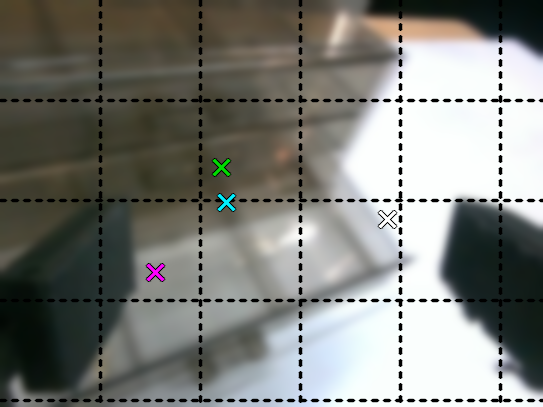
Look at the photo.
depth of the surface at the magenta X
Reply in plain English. Roughly 18.8 centimetres.
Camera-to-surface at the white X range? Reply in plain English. Roughly 26.3 centimetres.
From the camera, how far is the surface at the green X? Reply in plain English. Looks like 18.2 centimetres.
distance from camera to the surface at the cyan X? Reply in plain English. Estimated at 23.0 centimetres.
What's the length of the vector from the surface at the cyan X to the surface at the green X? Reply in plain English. About 5.1 centimetres, straight-line.
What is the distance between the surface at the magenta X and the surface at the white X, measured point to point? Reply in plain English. Roughly 16.2 centimetres in a straight line.
